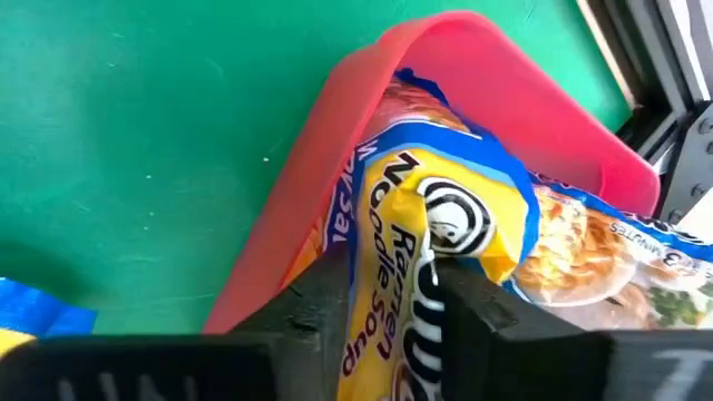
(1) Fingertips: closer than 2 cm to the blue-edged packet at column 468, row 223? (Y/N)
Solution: N
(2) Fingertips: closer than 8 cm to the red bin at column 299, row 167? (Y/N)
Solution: Y
